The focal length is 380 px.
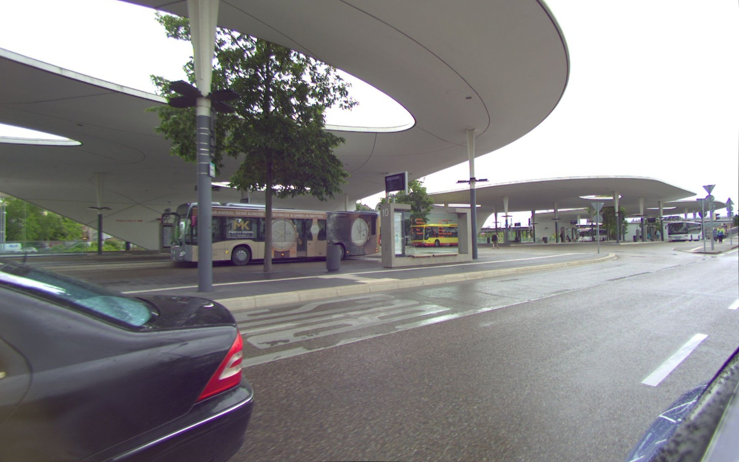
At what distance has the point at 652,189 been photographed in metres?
52.1

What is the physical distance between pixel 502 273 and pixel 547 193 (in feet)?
150

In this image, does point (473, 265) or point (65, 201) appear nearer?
point (473, 265)

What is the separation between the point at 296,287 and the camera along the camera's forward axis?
29.0 feet

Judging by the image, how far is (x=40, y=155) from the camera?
2582 centimetres

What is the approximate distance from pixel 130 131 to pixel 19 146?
10.3 meters

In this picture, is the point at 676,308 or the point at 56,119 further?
the point at 56,119

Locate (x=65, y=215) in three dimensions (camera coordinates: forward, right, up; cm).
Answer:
(3789, -2969, 110)

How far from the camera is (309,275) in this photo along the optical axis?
12.0 m

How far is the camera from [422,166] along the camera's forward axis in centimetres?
3197

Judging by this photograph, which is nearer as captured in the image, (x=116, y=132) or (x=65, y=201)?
(x=116, y=132)

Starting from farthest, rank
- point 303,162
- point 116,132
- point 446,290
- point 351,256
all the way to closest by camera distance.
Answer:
point 351,256 > point 116,132 > point 303,162 > point 446,290

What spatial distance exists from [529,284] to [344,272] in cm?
565

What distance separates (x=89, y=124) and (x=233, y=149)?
381 inches

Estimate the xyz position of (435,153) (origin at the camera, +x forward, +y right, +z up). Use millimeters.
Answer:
(27578, 5106, 5086)

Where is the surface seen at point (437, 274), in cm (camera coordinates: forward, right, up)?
(1156, 219, -139)

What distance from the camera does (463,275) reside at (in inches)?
469

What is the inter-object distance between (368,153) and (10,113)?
748 inches

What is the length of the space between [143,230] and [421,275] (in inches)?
1601

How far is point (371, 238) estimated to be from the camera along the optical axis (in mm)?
24219

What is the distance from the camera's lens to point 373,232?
24593mm

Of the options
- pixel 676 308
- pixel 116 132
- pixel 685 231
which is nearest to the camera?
pixel 676 308

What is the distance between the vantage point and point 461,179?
849 inches
